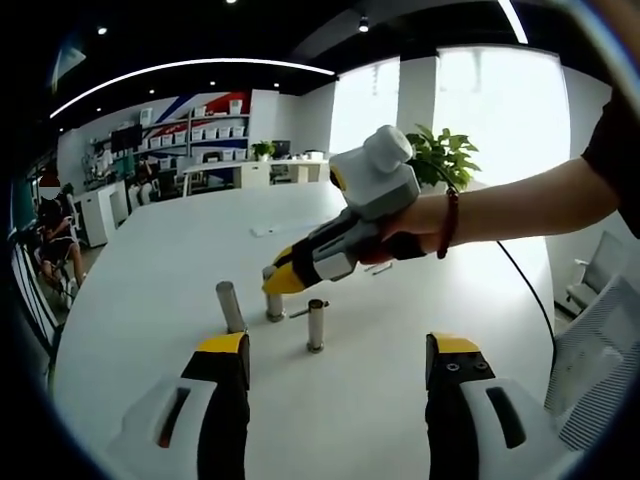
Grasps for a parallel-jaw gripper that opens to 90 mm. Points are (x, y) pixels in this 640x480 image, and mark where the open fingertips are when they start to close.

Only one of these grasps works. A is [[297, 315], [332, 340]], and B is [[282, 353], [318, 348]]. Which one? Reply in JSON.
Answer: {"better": "A", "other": "misses"}

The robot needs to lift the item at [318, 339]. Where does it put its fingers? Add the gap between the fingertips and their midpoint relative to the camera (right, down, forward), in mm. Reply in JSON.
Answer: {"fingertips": [[303, 317], [329, 335]], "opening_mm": 35, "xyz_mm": [-16, 80, 195]}

